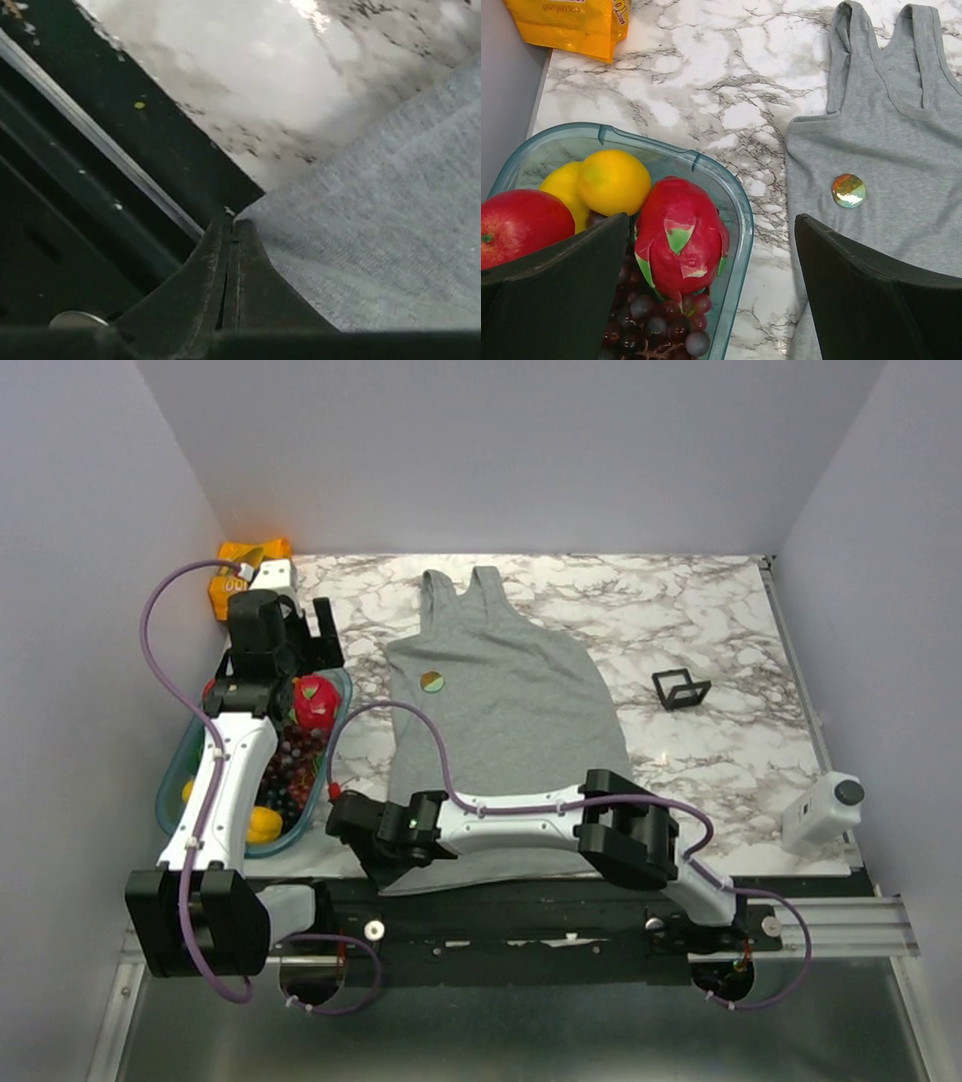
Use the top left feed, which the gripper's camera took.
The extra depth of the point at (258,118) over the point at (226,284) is 4 centimetres.
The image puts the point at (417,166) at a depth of 13 centimetres.
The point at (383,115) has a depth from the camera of 13 centimetres.
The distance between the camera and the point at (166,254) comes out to 17 centimetres.
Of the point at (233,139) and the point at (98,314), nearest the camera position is the point at (233,139).
